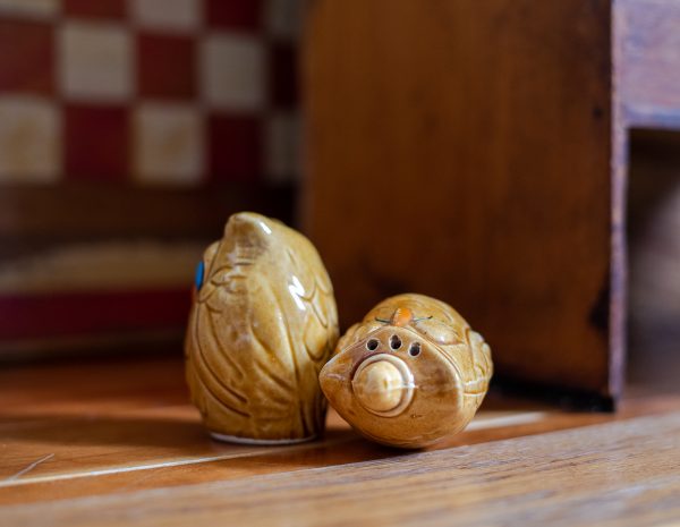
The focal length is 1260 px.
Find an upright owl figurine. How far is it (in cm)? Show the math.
Pixel: (260, 334)
Edge pixels: (260, 443), (262, 217)
Size in pixels = sqrt((262 - 260)^2 + (443 - 217)^2) = 226 px
Physical size ≈ 8.4 cm
Distance = focal length * physical size / size in pixels = 1260 * 8.4 / 226 = 46.8 cm
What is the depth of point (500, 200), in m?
0.579
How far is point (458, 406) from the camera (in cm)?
43.7
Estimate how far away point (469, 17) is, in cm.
59.3
